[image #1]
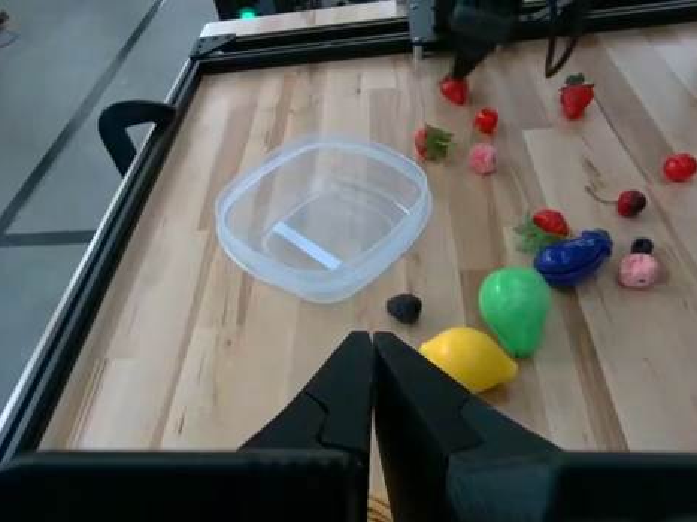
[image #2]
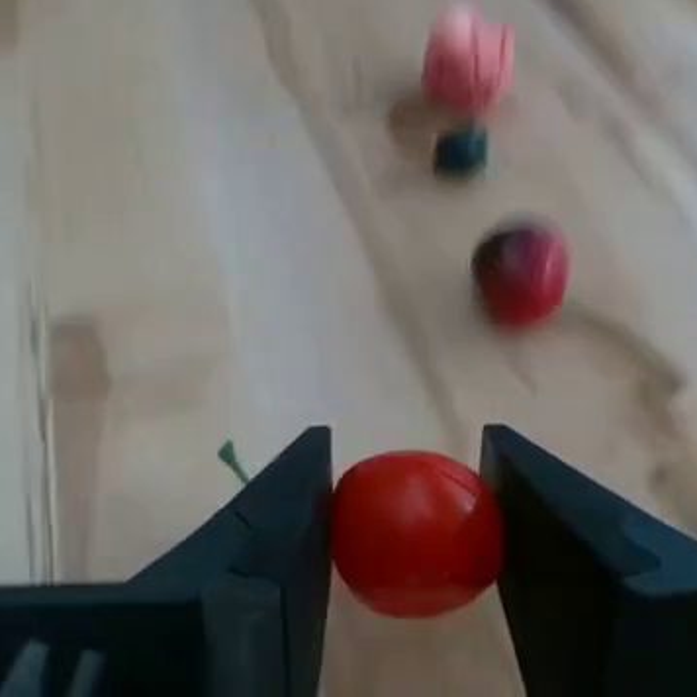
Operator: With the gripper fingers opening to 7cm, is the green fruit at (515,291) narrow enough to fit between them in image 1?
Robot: Yes
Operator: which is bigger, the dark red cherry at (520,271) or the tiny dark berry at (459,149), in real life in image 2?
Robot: The dark red cherry
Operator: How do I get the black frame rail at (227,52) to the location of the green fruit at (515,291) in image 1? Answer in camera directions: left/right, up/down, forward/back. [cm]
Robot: Right 29.1cm, down 35.6cm, back 41.7cm
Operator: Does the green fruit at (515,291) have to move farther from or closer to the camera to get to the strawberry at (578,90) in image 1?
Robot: Farther
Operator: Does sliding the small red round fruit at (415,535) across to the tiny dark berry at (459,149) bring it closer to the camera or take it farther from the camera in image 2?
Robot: Farther
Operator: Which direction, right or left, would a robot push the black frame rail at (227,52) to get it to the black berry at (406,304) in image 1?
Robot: Right
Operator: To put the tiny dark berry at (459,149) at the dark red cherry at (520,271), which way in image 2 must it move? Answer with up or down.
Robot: Down
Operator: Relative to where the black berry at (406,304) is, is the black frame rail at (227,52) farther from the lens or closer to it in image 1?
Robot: Farther
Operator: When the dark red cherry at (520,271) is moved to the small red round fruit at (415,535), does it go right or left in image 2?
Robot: Left
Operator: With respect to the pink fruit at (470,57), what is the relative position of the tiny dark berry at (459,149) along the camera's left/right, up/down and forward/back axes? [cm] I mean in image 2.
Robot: Left 0.4cm, down 2.8cm, back 0.4cm
